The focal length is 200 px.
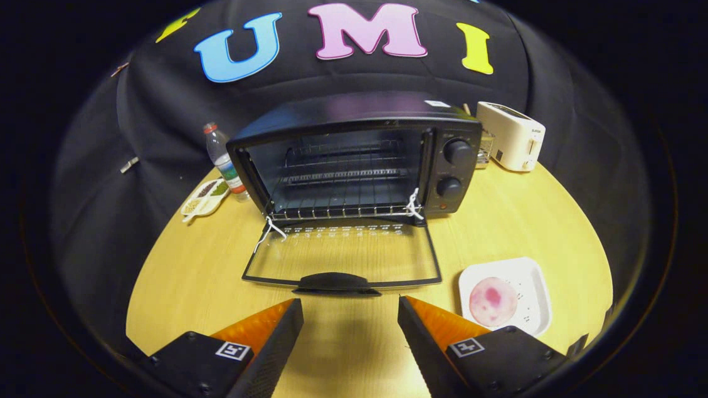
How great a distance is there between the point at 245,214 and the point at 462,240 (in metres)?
0.445

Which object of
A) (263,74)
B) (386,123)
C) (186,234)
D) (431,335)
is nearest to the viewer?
(431,335)

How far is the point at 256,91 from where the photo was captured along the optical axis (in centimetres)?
56.5

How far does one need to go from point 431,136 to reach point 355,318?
0.272m

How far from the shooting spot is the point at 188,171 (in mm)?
689

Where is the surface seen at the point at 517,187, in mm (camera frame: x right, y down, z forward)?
(412, -42, 385)

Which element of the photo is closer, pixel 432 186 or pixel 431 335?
pixel 431 335

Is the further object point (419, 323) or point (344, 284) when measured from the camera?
point (344, 284)

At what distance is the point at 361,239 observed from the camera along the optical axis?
12.56 inches

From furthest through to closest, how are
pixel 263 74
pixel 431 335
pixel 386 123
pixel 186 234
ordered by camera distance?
pixel 263 74 > pixel 186 234 > pixel 386 123 > pixel 431 335

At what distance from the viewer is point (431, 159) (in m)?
0.236

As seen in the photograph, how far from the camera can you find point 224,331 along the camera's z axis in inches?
2.74

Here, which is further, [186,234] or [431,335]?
[186,234]

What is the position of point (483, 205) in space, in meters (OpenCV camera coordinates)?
(0.265, 0.010, 0.353)

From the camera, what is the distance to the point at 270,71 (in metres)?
0.520

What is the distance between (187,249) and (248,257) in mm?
197

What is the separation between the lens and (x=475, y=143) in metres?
0.210

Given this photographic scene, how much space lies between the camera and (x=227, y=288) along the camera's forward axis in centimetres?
25.4

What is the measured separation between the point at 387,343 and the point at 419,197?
0.764ft

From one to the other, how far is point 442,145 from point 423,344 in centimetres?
22.7

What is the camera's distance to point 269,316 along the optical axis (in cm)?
10.1

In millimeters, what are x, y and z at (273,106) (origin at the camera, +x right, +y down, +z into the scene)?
(-291, -397, 625)

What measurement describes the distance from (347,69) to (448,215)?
61.7 centimetres
